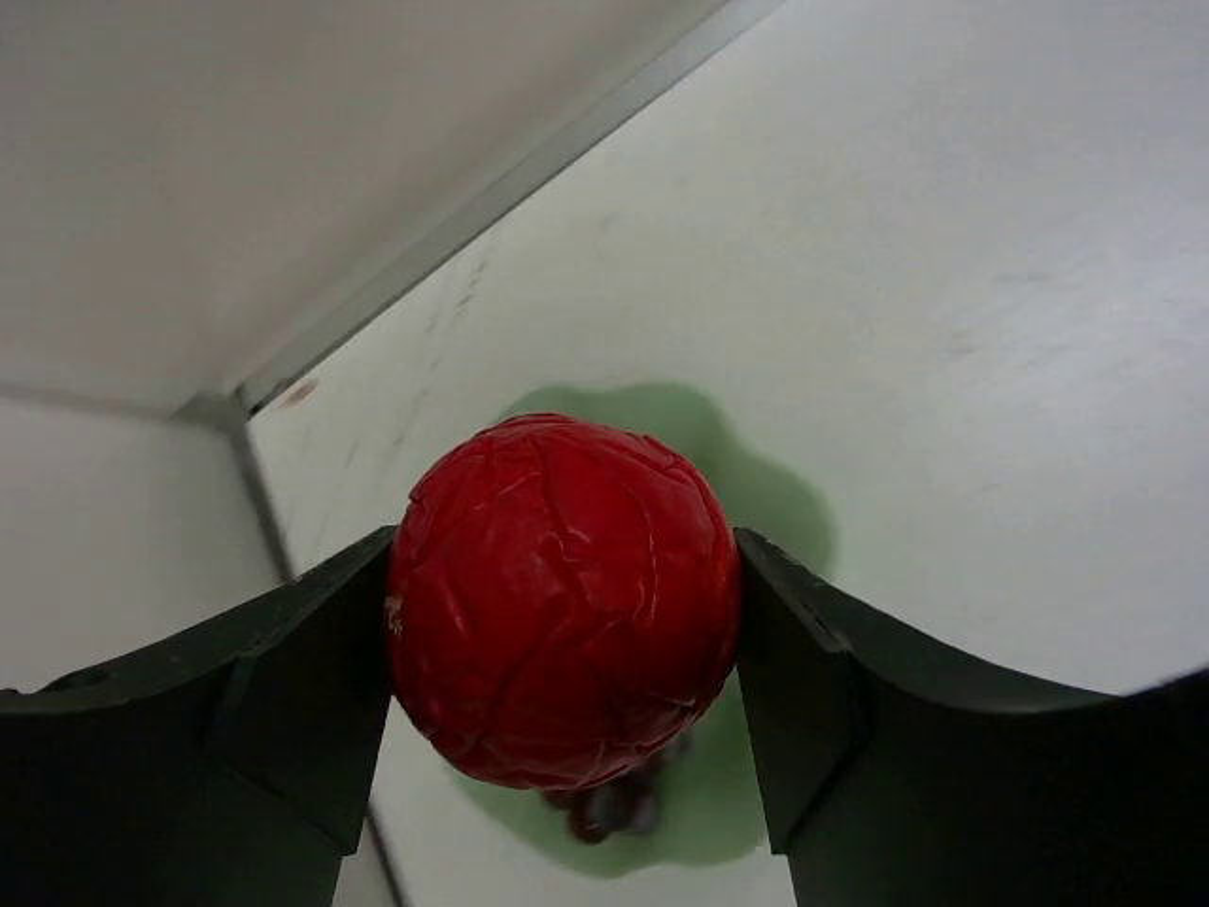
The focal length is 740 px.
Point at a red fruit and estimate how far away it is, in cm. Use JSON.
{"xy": [563, 581], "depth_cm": 10.2}
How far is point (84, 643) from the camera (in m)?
0.442
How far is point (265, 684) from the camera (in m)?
0.082
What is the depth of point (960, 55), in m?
0.347
